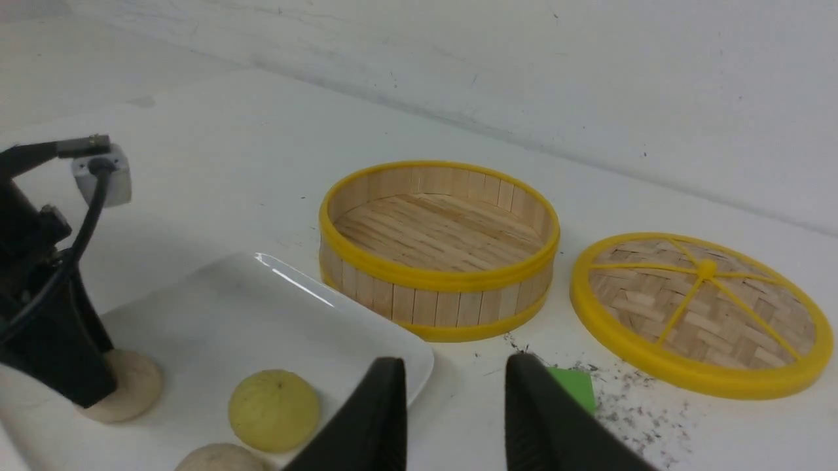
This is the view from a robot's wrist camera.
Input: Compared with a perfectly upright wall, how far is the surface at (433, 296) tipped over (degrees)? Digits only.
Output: 1
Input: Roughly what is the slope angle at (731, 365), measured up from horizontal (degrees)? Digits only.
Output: 10
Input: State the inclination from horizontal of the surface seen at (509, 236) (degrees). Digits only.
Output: 2
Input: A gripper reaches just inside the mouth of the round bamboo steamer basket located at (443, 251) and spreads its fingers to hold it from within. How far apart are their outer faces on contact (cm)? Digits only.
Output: 21.3
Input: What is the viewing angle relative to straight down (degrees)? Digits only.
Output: 59
